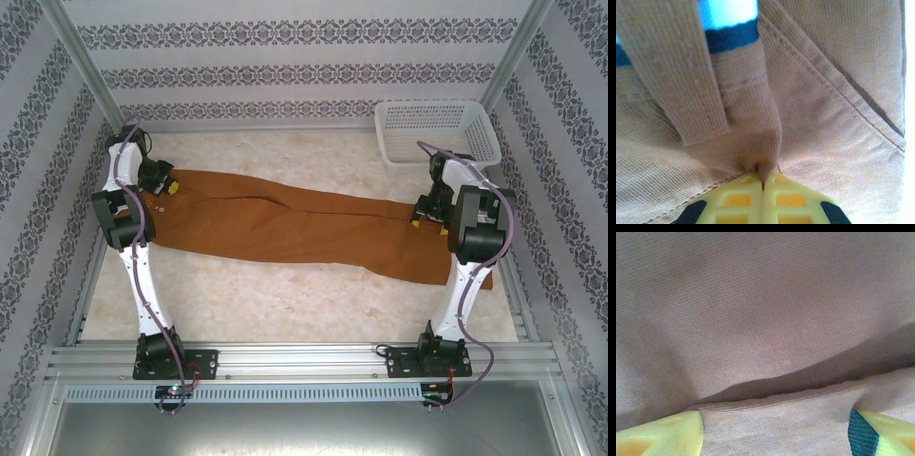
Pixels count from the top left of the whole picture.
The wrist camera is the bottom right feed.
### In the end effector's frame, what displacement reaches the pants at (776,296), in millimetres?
1 mm to the left; 51 mm up; 2 mm forward

